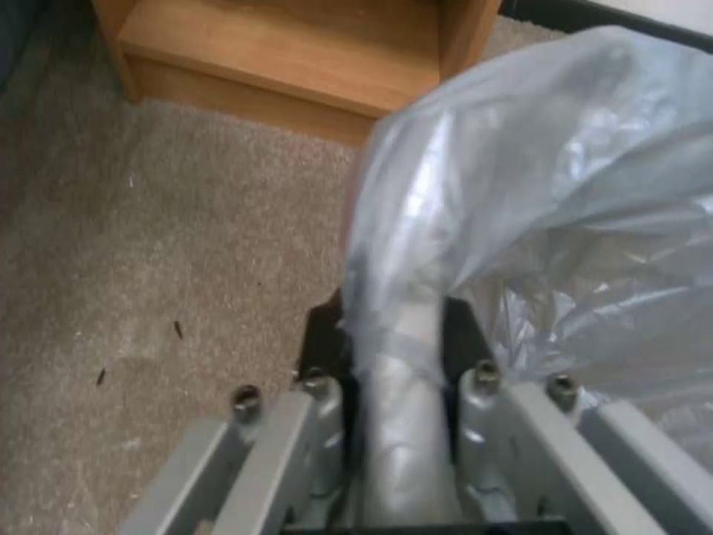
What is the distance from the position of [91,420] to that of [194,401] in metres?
0.087

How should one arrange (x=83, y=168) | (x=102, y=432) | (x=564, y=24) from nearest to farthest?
(x=102, y=432)
(x=83, y=168)
(x=564, y=24)

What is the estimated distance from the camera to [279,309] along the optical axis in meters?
0.392

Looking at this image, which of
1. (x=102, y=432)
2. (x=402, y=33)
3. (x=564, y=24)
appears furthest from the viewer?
(x=564, y=24)

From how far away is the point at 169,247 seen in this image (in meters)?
0.389

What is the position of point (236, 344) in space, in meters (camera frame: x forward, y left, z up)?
(0.370, 0.123, -0.057)

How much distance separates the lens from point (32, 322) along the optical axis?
0.339 metres

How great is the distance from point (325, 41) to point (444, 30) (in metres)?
0.156

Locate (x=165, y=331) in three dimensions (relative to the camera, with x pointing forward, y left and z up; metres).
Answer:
(0.359, 0.191, -0.046)

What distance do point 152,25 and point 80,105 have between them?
11.6 cm

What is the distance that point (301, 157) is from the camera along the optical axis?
1.504 feet

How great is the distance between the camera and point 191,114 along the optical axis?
45.1cm

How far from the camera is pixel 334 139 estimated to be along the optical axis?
1.551 ft

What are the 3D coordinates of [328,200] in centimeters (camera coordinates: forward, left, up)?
(44.6, 3.4, 6.4)

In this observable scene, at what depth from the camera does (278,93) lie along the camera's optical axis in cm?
43.1

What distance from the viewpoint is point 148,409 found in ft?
1.096

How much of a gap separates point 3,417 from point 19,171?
20.0 cm

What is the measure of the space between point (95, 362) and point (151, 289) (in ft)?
0.229

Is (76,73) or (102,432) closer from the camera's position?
(102,432)

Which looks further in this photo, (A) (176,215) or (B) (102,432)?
(A) (176,215)

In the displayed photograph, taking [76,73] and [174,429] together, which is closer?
[174,429]

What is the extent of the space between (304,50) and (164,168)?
19.7cm

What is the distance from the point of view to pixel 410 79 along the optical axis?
0.455 meters
